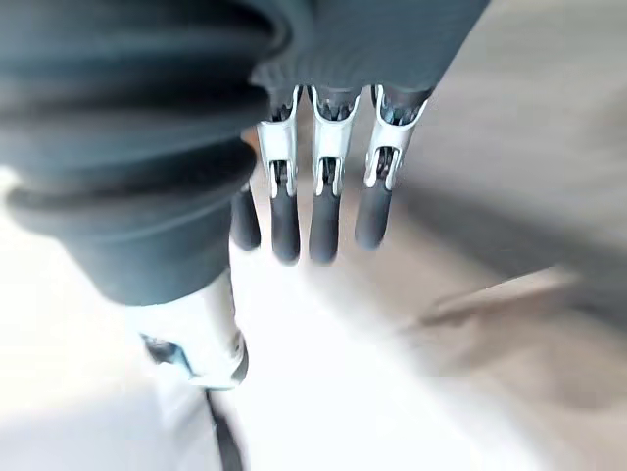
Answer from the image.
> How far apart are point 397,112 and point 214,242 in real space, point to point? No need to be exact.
Roughly 8 cm
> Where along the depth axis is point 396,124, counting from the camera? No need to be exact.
Roughly 11 cm
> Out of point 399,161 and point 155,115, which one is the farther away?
Point 399,161
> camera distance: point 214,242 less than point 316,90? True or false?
True
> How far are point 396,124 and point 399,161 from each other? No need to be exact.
Roughly 2 cm
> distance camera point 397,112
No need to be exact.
Roughly 11 cm
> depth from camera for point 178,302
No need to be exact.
Roughly 8 cm
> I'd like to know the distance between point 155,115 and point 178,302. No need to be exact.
Roughly 5 cm
